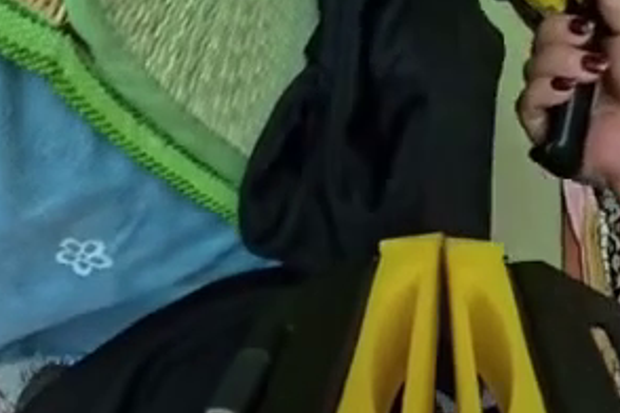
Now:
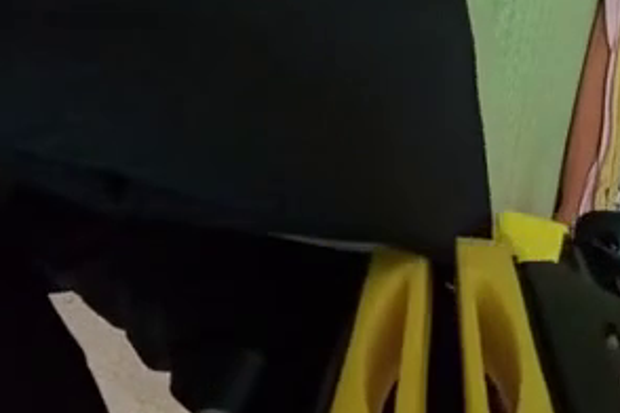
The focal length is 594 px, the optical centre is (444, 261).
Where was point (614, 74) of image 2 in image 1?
[586, 258]
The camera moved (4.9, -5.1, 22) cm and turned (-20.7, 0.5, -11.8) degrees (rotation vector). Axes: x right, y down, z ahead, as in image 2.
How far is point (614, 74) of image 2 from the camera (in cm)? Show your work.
In image 1: (586, 258)
Lens distortion: too large to triangulate
Depth ≈ 85.1 cm
